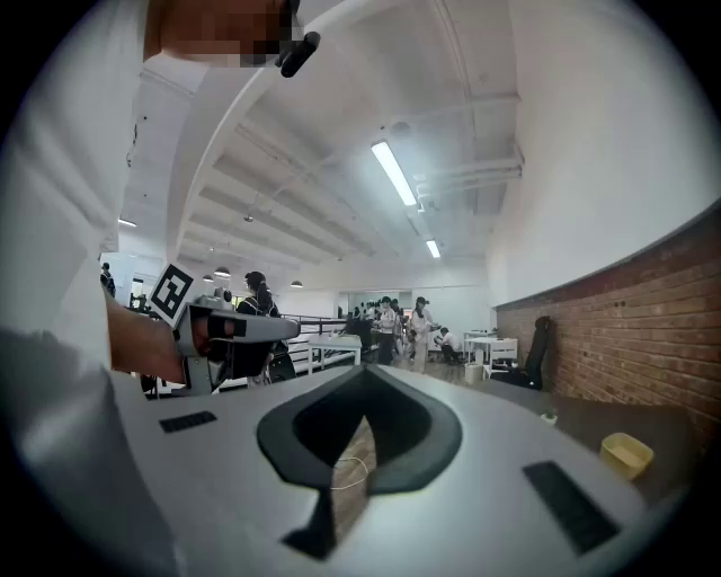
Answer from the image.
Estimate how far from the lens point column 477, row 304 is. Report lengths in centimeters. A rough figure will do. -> I'd estimate 439 centimeters.
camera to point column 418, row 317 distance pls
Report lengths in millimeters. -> I'd estimate 2902 millimeters.
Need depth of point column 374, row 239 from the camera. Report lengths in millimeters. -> The depth is 5162 millimeters.
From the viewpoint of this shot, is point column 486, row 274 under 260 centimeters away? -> Nope
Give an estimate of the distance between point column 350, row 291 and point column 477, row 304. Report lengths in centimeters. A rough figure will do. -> Just about 403 centimeters.
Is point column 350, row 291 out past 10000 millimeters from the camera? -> Nope
